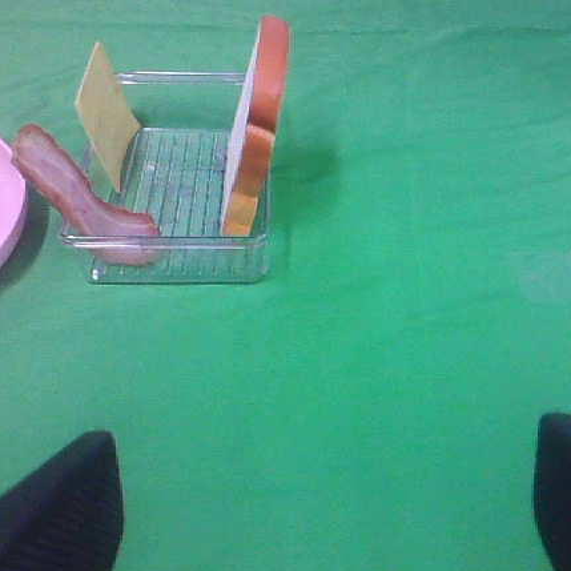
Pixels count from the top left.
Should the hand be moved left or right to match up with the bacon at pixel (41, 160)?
left
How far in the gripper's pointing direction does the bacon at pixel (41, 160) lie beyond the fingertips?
12.7 inches
